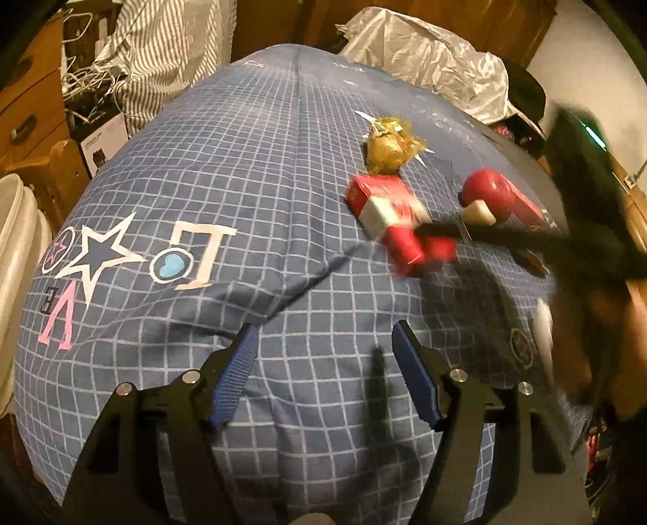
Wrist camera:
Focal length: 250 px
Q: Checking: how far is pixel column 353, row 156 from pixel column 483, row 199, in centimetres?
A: About 17.5 centimetres apart.
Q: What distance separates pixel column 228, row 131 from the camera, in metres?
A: Roughly 0.211 metres.
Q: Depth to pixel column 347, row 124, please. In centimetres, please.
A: It's 30.5 centimetres away.
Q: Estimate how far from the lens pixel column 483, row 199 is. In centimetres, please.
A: Roughly 26.4 centimetres from the viewpoint.
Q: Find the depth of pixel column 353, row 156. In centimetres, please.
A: Pixel column 353, row 156 sits about 25.2 centimetres away.
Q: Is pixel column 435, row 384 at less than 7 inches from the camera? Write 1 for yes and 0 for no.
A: 1
